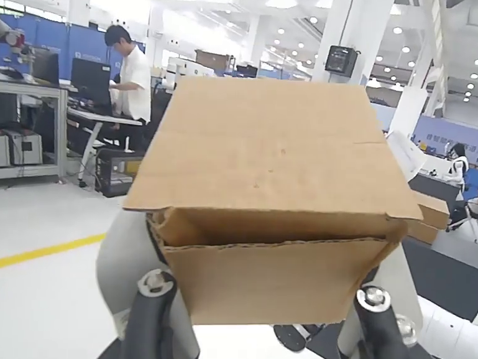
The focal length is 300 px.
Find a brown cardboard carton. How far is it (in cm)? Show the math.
Location: (275, 192)
Edges: (125, 200), (414, 200)
Apparent size = 414 - 125 = 289 px
Physical size ≈ 8.4 cm
Depth = focal length × physical size / apparent size = 300 × 8.4 / 289 = 8.7 cm
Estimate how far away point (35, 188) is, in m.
2.722
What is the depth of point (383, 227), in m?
0.086
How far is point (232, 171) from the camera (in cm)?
9.0
